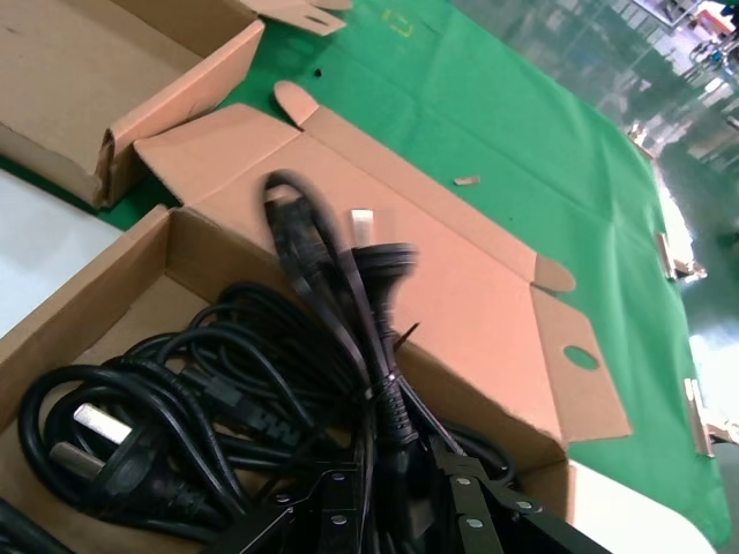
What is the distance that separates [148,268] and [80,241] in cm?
4.7

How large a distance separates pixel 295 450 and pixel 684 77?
5952 millimetres

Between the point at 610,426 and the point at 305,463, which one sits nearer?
the point at 305,463

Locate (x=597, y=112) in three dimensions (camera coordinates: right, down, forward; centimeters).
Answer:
(35.3, -26.2, 70.2)

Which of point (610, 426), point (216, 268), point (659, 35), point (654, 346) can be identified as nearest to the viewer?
point (216, 268)

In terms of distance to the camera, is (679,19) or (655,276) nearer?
(655,276)

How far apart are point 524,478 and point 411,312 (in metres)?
0.115

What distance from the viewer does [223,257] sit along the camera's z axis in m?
0.226

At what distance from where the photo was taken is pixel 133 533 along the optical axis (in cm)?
18.1

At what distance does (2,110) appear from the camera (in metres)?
0.256

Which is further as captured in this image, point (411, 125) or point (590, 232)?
point (590, 232)

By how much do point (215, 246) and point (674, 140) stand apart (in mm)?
4455

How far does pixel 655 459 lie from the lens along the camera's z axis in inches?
14.34

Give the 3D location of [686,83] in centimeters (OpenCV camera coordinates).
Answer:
(325.2, -203.1, 462.5)

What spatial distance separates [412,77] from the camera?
49.6 cm

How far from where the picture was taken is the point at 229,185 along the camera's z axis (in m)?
0.250

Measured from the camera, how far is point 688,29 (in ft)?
17.574

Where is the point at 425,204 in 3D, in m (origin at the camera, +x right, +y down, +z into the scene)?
(0.045, -0.064, 0.385)

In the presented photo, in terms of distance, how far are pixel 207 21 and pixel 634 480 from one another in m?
0.476

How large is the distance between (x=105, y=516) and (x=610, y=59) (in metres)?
4.607

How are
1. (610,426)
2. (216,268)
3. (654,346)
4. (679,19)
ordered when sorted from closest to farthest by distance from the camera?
(216,268), (610,426), (654,346), (679,19)

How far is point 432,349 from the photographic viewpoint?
0.239m

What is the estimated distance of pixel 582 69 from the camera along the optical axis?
10.881 feet
